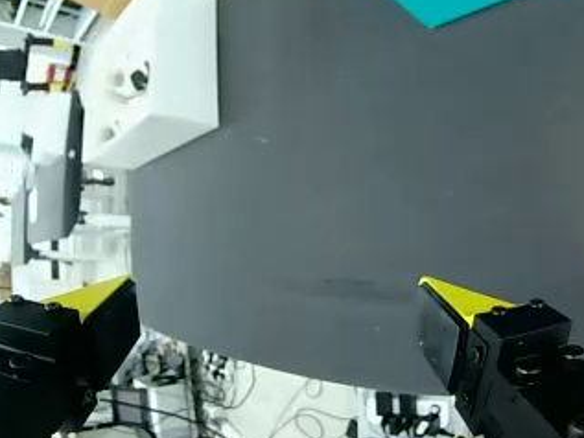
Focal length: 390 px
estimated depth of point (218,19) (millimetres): 688
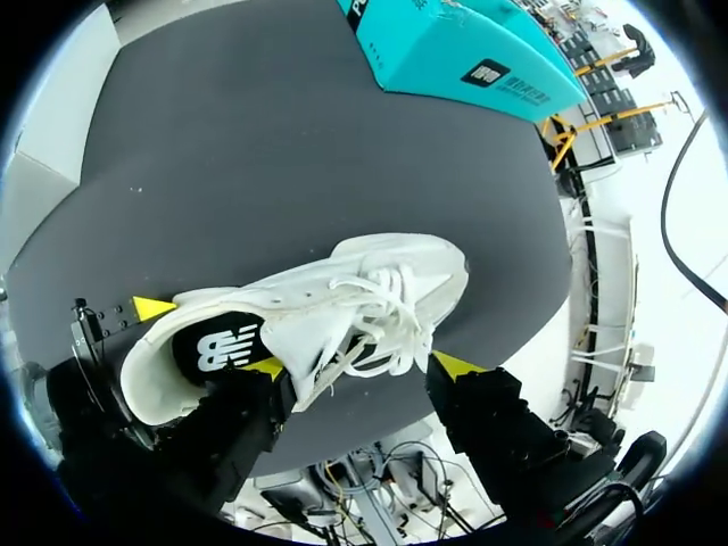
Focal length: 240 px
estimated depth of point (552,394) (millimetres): 1667
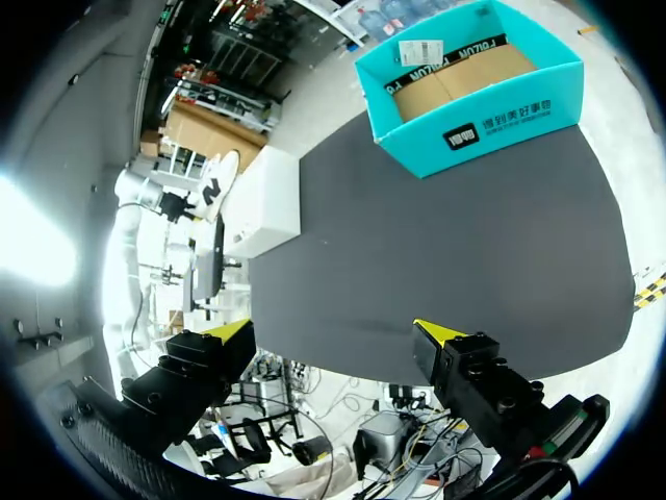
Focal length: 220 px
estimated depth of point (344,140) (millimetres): 608
